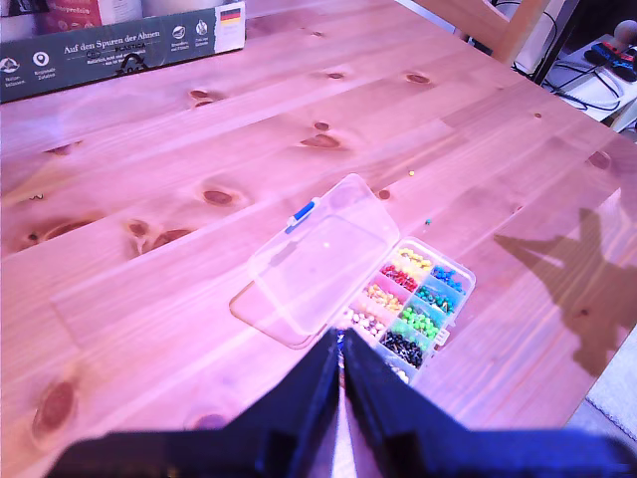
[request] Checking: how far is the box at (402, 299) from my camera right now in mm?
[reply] Approximately 326 mm
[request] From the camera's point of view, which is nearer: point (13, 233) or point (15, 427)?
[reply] Point (15, 427)
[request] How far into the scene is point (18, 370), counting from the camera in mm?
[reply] Approximately 258 mm
